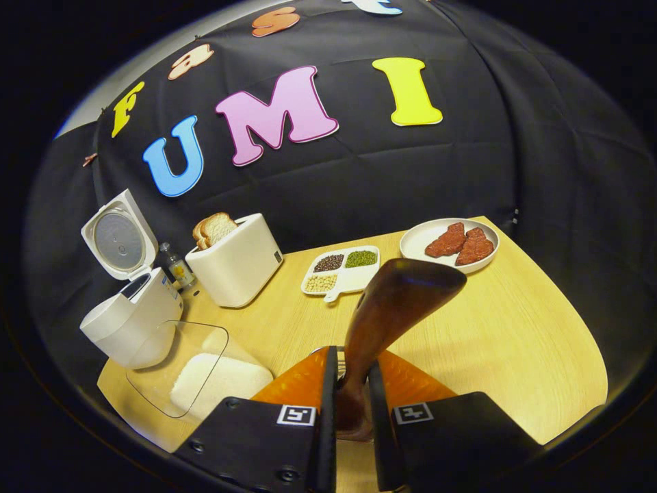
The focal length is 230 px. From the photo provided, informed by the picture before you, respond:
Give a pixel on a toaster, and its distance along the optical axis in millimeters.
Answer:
[238, 267], 429 millimeters

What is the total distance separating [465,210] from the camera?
0.59m

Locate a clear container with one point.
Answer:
(197,374)

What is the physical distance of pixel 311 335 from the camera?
0.31m

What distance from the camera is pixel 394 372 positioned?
0.10 metres

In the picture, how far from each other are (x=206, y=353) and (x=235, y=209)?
530mm

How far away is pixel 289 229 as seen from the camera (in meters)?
0.69

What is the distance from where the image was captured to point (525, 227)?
0.53 m

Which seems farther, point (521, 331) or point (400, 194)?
point (400, 194)

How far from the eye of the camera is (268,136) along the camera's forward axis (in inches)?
22.23

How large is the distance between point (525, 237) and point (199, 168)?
1175 mm

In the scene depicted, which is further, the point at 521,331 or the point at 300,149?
the point at 300,149

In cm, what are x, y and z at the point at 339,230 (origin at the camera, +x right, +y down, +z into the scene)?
(3.2, -5.6, 67.5)

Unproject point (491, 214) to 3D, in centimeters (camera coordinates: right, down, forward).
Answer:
(53.7, -12.6, 57.7)

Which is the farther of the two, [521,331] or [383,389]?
[521,331]

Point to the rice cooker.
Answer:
(129, 321)

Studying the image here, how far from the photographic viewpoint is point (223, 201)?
0.68m

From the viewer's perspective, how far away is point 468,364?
0.17 meters

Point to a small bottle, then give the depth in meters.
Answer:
(173, 263), 0.598 meters

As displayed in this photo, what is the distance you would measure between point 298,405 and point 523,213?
2.750 feet

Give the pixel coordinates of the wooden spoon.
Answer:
[389,309]

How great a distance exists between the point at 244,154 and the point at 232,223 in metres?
0.29
